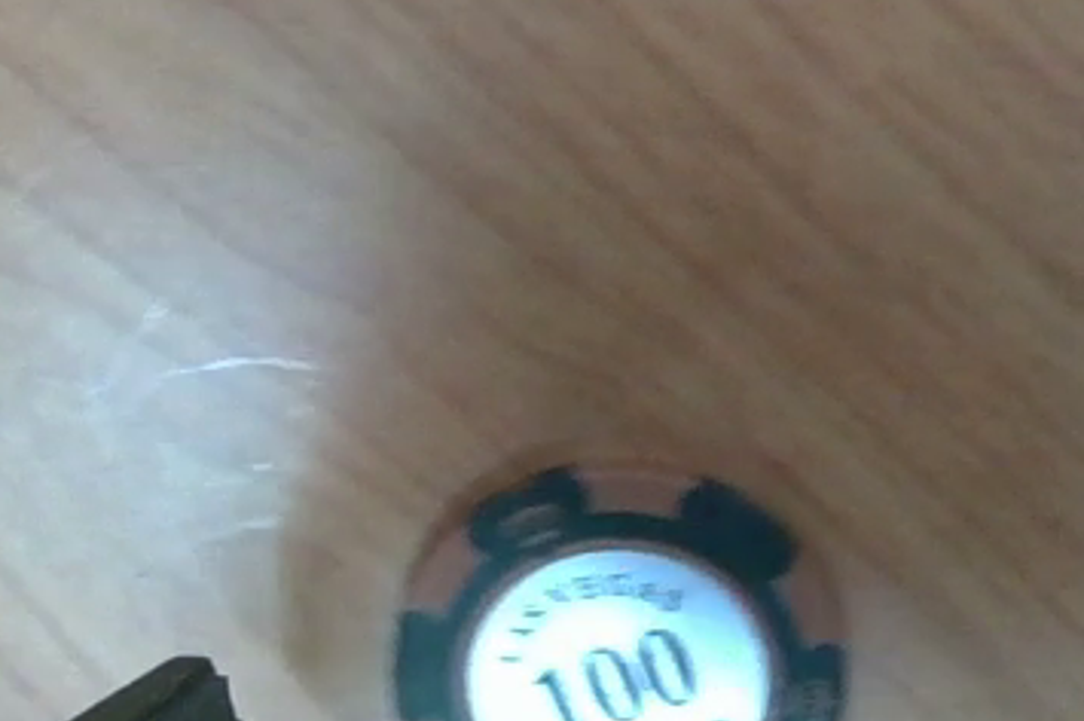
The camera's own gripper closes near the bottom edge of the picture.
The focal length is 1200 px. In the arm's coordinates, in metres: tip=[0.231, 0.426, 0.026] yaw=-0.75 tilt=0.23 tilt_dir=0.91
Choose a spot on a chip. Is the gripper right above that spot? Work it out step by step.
Chip: pixel (618, 633)
Spot straight below the gripper: (686, 661)
Offset right in the image ~ -0.006 m
Offset up in the image ~ 0.002 m
Image right, in the arm's axes = (cos(yaw), sin(yaw)) = (cos(-0.75), sin(-0.75)) = (0.732, -0.682)
Image up, in the arm's axes = (-sin(yaw), cos(yaw)) = (0.682, 0.732)
Move = offset right * image right + offset up * image up = -0.006 * (0.732, -0.682) + 0.002 * (0.682, 0.732) = (-0.003, 0.006) m
Target = tip + move = (0.231, 0.426) + (-0.003, 0.006) = (0.228, 0.432) m
Distance to move = sqrt((-0.003)**2 + 0.006**2) = 0.007 m
Lined up (within 0.02 m)? 0.007 < 0.02, so yes
